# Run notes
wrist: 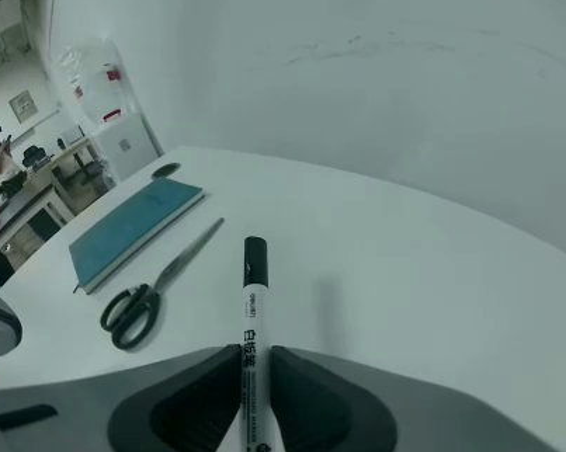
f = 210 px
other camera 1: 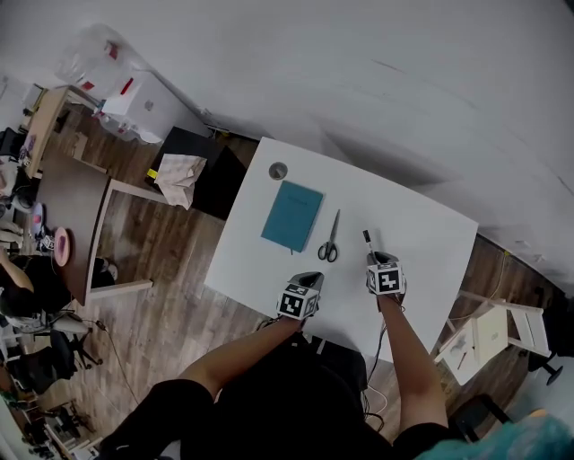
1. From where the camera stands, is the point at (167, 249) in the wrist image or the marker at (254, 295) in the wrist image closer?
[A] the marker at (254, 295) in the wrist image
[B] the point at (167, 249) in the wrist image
A
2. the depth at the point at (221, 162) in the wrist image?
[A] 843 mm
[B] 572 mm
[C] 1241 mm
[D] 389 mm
D
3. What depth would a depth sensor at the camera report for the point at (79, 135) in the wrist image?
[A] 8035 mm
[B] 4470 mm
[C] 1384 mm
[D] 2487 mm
D
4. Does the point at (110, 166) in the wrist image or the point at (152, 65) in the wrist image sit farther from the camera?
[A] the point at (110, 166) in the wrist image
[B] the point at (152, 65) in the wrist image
A
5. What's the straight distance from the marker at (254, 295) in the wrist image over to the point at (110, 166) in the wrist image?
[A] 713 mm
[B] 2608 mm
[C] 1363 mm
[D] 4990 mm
C
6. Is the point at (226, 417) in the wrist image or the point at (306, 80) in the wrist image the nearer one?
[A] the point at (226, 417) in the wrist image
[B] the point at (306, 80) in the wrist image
A
